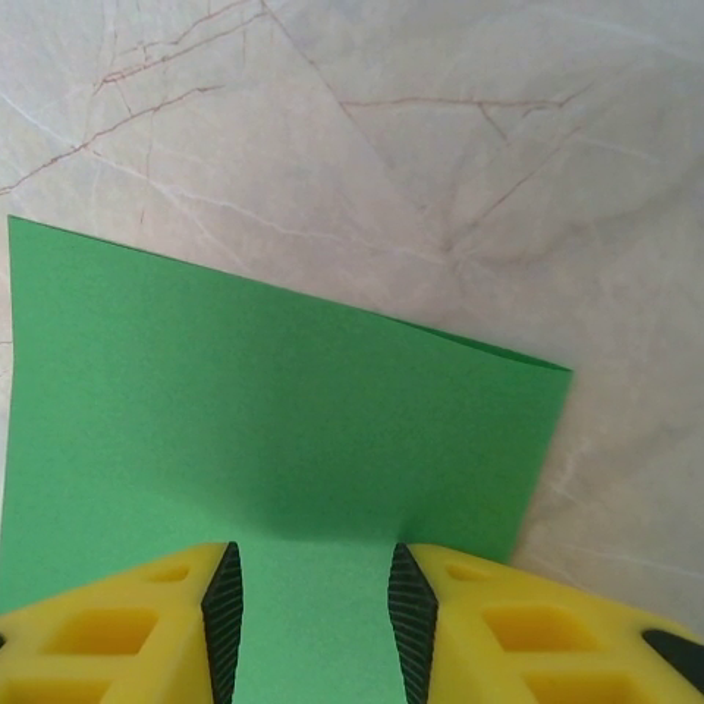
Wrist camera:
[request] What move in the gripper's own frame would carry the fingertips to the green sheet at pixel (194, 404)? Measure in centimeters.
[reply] 2.2 cm left, 2.1 cm up, 1.8 cm forward
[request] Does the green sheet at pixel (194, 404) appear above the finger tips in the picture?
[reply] yes
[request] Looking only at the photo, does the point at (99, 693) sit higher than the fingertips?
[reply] no
